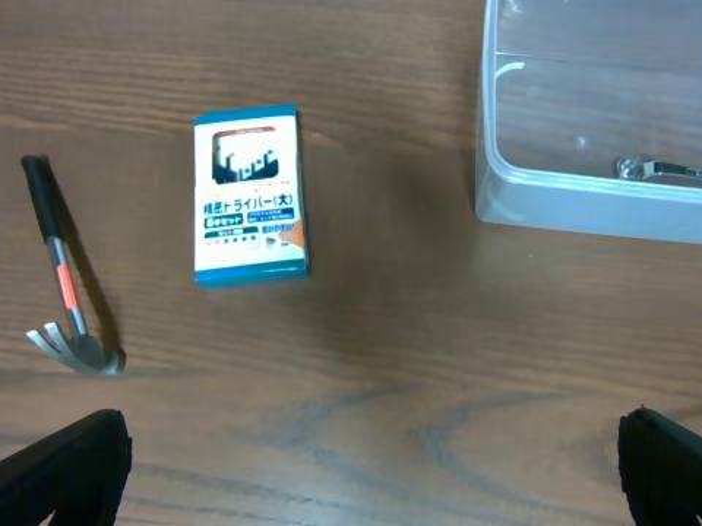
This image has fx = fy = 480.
Prompt: Could you work out the distance between the surface at (695, 91) and the small hammer @ (66, 278), in mm?
Response: Around 513 mm.

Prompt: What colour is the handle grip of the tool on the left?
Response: Black

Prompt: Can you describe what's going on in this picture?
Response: A wooden surface holds a small packaged box with Japanese writing, a little hand tool with a metal head, and part of a clear plastic bin with a metal item inside. Two dark gripper fingers poke in from the lower corners.

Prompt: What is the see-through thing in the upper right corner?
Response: It is a clear plastic bin, only partly in view.

